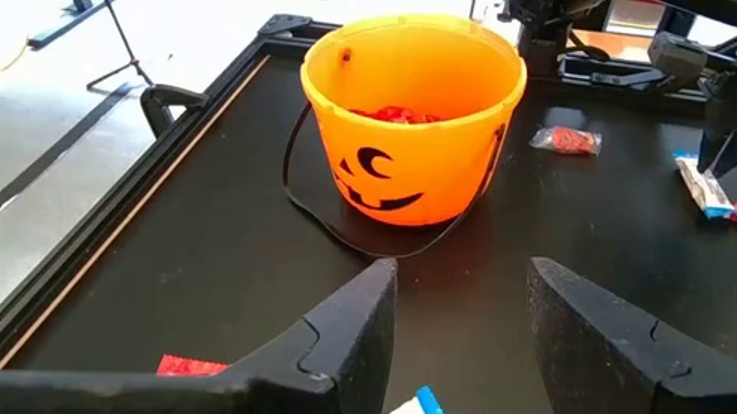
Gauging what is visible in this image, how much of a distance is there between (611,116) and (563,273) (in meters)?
0.524

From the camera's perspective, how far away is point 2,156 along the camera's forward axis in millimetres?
1897

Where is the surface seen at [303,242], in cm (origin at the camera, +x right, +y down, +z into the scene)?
(-5.7, 3.1, 44.0)

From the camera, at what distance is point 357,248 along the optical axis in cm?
42.4

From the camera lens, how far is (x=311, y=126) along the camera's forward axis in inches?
21.69

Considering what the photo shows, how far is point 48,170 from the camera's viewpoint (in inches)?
72.00

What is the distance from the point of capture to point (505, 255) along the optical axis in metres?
0.417

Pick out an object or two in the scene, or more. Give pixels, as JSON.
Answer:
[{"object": "orange pumpkin-faced bucket", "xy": [413, 116]}]

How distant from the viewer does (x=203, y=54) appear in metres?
2.341

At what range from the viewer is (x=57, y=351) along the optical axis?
1.248 feet

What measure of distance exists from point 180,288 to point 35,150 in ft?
6.159

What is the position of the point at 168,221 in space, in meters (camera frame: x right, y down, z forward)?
(-0.185, 0.013, 0.466)

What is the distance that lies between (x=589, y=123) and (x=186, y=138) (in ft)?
1.464

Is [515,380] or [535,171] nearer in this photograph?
[515,380]

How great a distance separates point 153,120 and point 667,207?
0.558 m

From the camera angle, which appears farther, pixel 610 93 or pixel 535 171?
pixel 610 93

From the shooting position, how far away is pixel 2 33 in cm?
254.7

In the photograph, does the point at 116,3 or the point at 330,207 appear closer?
the point at 330,207
